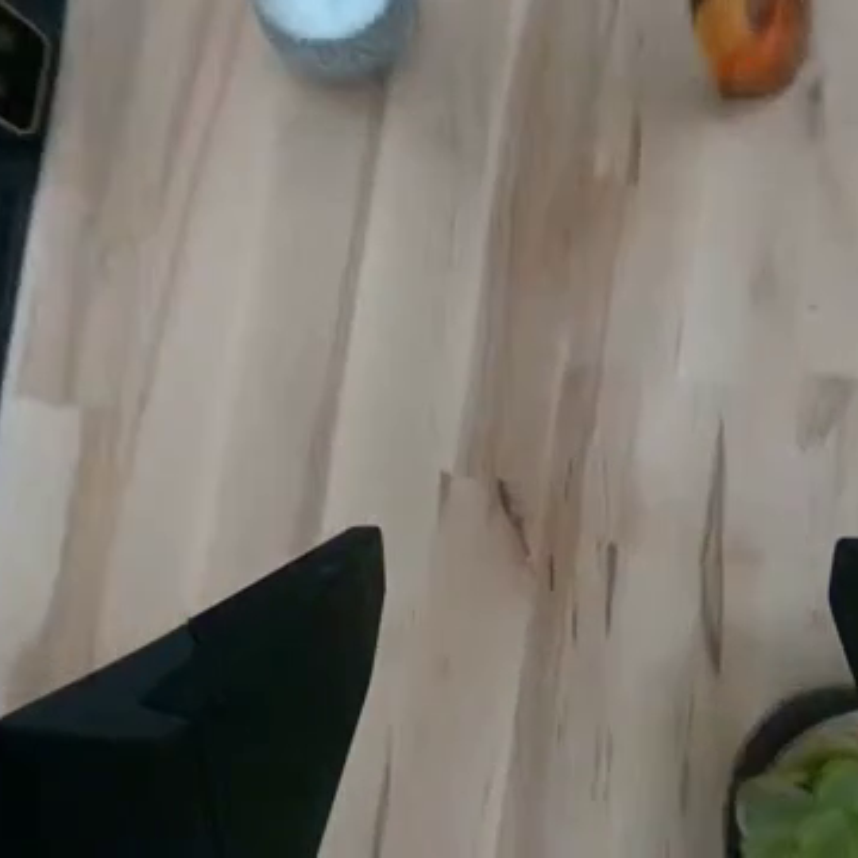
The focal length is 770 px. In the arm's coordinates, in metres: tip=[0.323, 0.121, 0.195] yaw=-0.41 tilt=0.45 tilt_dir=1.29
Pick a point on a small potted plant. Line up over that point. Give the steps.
Small potted plant: at (818, 801)
Going straight down, the gripper lands at: (599, 526)
Gap right in the image ~ 0.065 m
Gap up in the image ~ -0.079 m
Image right, in the arm's axes = (cos(yaw), sin(yaw)) = (cos(-0.41), sin(-0.41)) = (0.917, -0.399)
Image up, in the arm's axes = (-sin(yaw), cos(yaw)) = (0.399, 0.917)
Move = gap right * image right + gap up * image up = 0.065 * (0.917, -0.399) + (-0.079) * (0.399, 0.917) = (0.028, -0.098) m
Goal = tip + move = (0.323, 0.121) + (0.028, -0.098) = (0.351, 0.023) m
Distance to move = sqrt(0.028**2 + (-0.098)**2) = 0.102 m
Lined up to begin with (within 0.02 m)? 0.102 >= 0.02, so no
